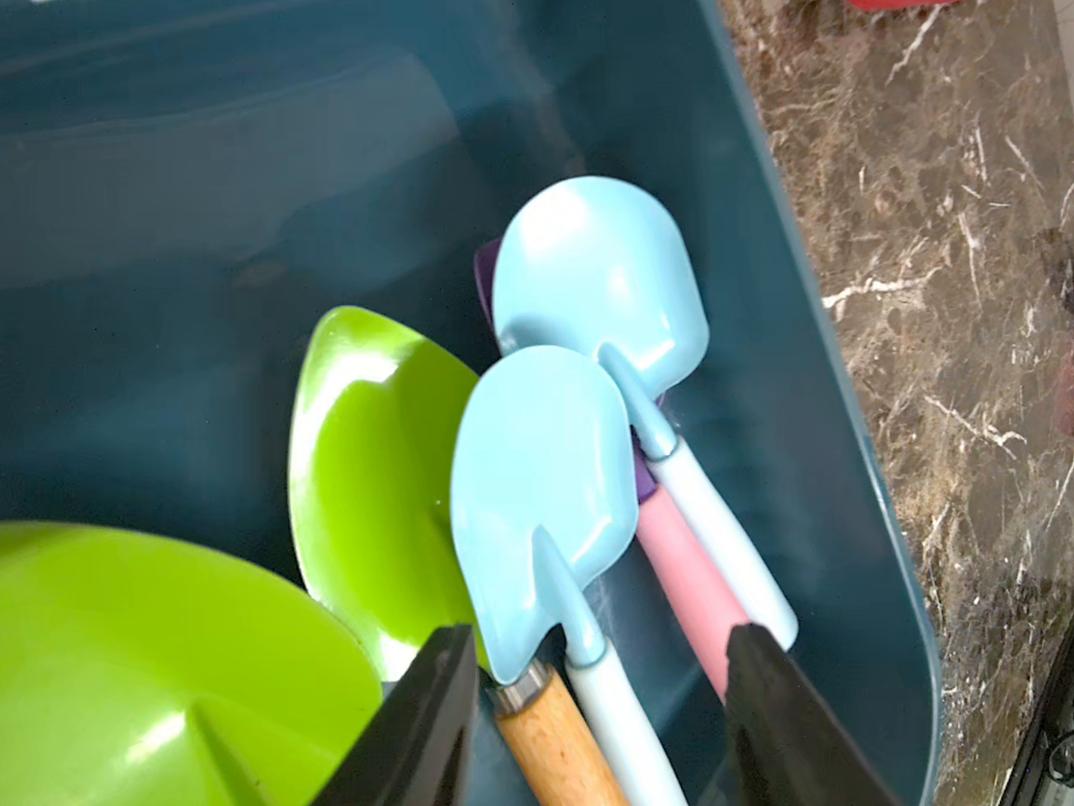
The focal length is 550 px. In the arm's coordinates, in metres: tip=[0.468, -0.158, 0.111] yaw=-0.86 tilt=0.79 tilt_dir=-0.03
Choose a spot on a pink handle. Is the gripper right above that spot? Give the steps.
Pink handle: at (707, 608)
Going straight down, the gripper lands at: (473, 563)
Offset right in the picture: about 0.095 m
Offset up in the picture: about -0.033 m
Picture right, in the arm's axes = (cos(yaw), sin(yaw)) = (cos(-0.86), sin(-0.86)) = (0.652, -0.758)
Picture up, in the arm's axes = (-sin(yaw), cos(yaw)) = (0.758, 0.652)
Move = offset right * picture right + offset up * picture up = 0.095 * (0.652, -0.758) + (-0.033) * (0.758, 0.652) = (0.037, -0.094) m
New position = tip + move = (0.468, -0.158) + (0.037, -0.094) = (0.505, -0.252) m
Length of the move = sqrt(0.037^2 + (-0.094)^2) = 0.101 m
Lined up (within 0.02 m)? 0.101 >= 0.02, so no
